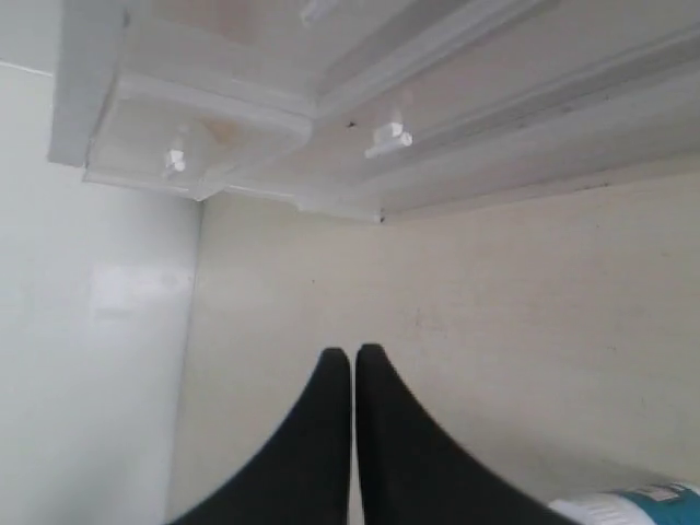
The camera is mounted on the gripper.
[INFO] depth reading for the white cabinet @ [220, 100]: 0.208 m
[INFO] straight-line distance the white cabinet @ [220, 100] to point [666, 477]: 0.233 m
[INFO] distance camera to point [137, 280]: 0.888 m
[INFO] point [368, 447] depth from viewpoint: 0.076 m
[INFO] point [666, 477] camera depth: 0.220 m
